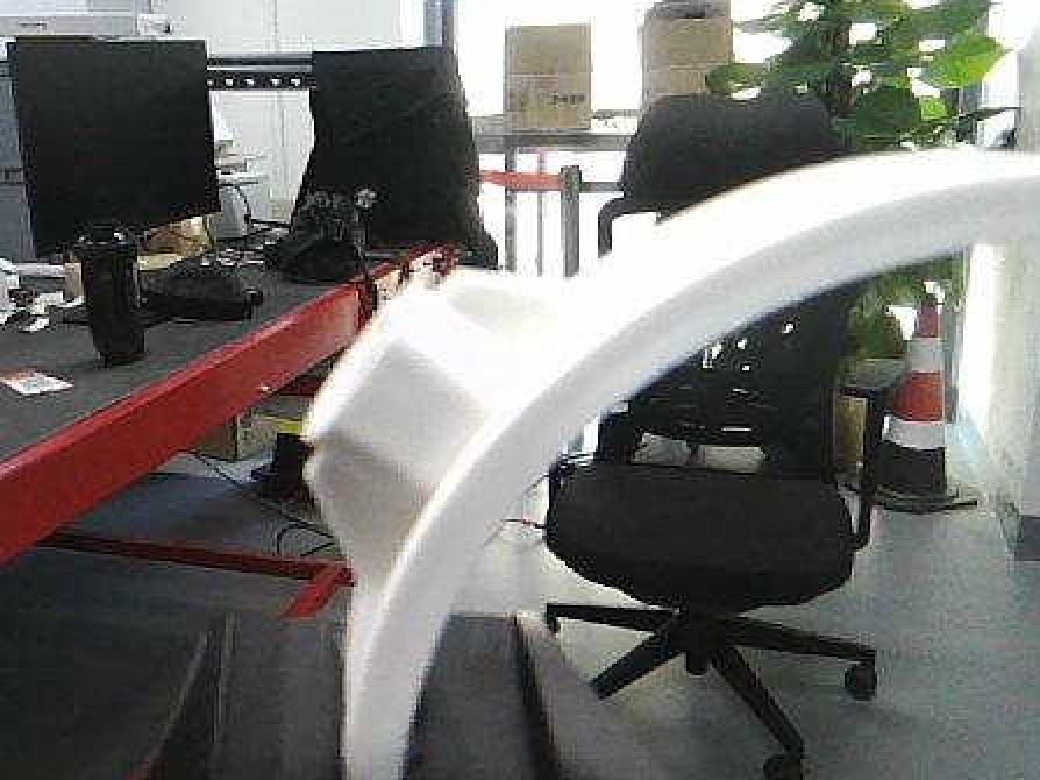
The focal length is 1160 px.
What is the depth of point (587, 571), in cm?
191.5
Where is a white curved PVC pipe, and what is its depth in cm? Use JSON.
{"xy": [478, 373], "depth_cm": 8.9}
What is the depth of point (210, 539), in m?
2.953
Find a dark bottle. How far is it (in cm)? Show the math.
Pixel: (105, 245)
Edge pixels: (106, 221), (114, 363)
Size in pixels = sqrt((114 - 106)**2 + (363 - 221)**2) = 142 px
Physical size ~ 20.4 cm
Depth = focal length * physical size / size in pixels = 1160 * 20.4 / 142 = 166.6 cm
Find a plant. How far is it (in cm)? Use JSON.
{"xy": [880, 59], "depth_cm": 291.2}
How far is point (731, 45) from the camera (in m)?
3.112
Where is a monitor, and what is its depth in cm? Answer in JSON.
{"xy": [110, 112], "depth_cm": 187.2}
